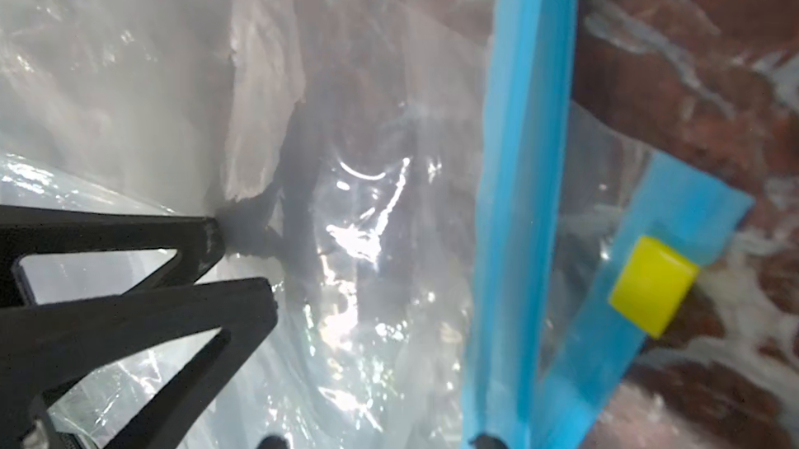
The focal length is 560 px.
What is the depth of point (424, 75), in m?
0.125
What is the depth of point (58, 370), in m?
0.119
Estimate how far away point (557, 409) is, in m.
0.113
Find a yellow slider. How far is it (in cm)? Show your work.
Position in the image: (651, 286)
Edges: (631, 321), (674, 250)
Size in the image = √((674 − 631)² + (321 − 250)²) = 83 px
True size ≈ 1.4 cm
Depth = focal length × true size / size in the image = 560 × 1.4 / 83 = 9.4 cm
